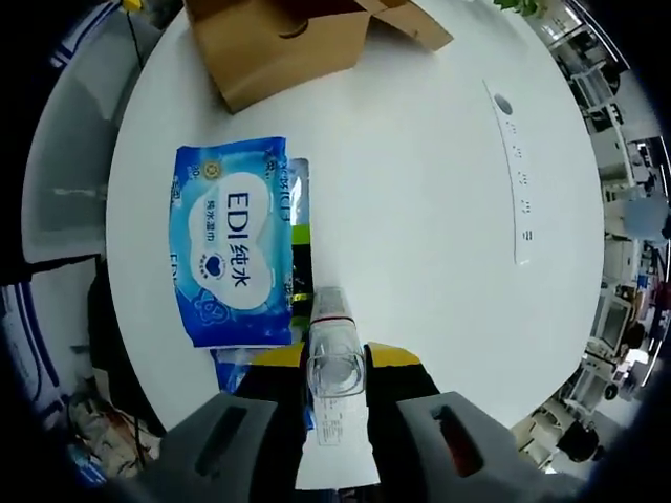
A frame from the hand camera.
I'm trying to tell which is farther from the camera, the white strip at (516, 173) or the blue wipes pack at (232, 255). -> the white strip
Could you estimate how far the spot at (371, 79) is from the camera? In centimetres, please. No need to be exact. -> 20 cm
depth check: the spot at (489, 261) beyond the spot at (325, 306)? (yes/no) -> yes
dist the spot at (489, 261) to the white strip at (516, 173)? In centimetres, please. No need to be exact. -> 14 cm
